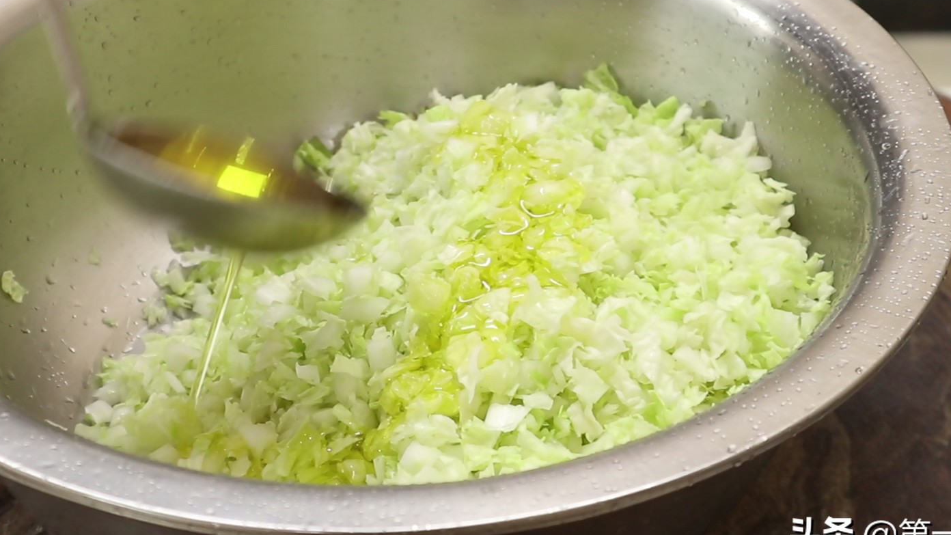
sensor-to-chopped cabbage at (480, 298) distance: 0.45 meters.
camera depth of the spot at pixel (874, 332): 0.36 meters.
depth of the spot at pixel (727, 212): 0.49 meters.
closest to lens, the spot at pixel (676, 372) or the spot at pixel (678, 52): The spot at pixel (676, 372).
